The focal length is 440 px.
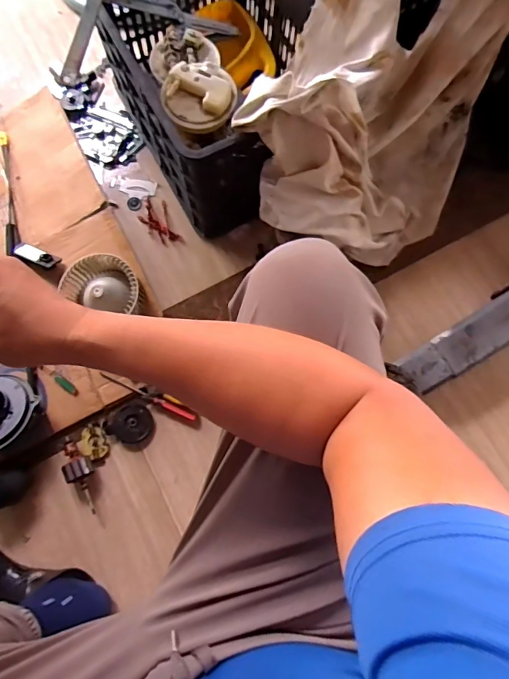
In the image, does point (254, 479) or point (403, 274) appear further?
point (403, 274)

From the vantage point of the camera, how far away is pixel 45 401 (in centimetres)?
77.5

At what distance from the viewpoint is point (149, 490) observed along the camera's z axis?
2.545 feet

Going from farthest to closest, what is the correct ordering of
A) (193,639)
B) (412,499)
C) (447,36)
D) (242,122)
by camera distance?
(447,36), (242,122), (193,639), (412,499)

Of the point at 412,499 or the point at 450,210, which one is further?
the point at 450,210

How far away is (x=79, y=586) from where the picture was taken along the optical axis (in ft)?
2.212

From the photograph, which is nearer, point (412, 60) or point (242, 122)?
point (242, 122)

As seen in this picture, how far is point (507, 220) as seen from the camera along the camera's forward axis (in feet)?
3.102

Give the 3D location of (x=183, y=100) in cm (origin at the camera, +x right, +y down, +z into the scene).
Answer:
(-11.6, -39.0, 69.5)

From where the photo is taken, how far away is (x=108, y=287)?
784 mm

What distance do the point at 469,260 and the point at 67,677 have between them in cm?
91.0

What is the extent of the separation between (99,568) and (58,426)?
0.242 meters

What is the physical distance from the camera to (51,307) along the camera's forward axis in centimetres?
31.3

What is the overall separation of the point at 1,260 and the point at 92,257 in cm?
50.3

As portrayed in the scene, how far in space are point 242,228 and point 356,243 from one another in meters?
0.276

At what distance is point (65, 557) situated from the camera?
0.739 metres

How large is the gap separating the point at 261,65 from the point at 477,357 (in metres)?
0.751

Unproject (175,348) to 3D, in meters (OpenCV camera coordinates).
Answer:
(-0.058, 0.006, 0.321)

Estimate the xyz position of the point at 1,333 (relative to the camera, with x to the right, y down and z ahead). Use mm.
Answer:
(-172, -4, 291)

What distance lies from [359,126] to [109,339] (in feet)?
1.791

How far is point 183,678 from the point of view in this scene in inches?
14.21

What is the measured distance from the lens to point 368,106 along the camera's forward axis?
76.1 cm

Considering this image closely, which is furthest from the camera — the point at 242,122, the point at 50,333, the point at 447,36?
the point at 447,36
